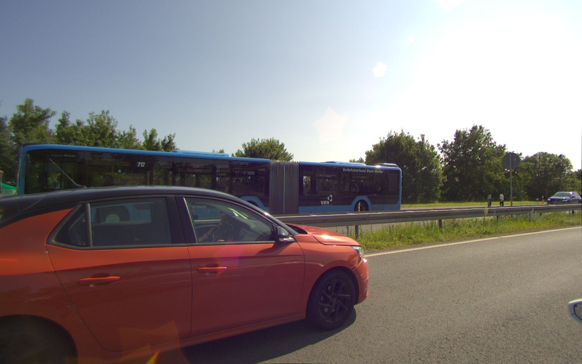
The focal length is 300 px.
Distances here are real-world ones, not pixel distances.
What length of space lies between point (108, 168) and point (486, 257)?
1169 centimetres

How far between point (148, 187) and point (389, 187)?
13.2 meters

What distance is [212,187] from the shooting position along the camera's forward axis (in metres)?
12.4

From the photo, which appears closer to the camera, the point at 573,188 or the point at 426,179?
the point at 426,179

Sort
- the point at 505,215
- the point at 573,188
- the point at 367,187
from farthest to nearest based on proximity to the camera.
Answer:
the point at 573,188 → the point at 367,187 → the point at 505,215

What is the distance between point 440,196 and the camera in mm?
43949

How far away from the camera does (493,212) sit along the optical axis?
39.2 ft

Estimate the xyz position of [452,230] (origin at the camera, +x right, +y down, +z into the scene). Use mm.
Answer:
(5368, 1515, 10058)

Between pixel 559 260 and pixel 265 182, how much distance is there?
10.9m

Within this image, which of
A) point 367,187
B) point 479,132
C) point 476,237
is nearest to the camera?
point 476,237

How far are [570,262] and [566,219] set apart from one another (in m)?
10.6

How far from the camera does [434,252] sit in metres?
7.03

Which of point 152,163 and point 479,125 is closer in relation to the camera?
point 152,163

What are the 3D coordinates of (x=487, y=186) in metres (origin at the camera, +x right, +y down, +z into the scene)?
(31.50, 0.33, 48.36)

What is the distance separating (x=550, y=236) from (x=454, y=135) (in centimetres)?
4821

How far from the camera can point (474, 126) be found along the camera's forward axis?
5062 cm

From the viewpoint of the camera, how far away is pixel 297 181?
577 inches

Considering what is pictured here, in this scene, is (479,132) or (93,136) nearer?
(93,136)

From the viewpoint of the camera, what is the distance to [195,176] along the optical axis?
1449 centimetres

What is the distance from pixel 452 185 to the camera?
49275 millimetres

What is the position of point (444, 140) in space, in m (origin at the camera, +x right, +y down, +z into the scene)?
(26.94, -7.37, 53.00)

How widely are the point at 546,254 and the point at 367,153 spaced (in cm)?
4412

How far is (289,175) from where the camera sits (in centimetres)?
1423
